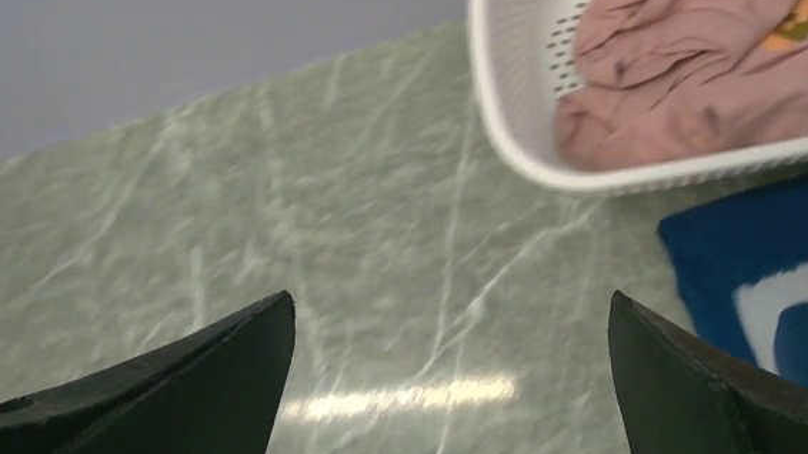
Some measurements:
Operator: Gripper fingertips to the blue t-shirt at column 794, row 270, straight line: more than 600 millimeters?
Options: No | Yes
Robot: No
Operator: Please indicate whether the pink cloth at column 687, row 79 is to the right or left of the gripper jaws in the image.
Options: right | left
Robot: right
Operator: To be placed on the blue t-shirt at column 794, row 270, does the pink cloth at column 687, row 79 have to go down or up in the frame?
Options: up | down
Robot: down
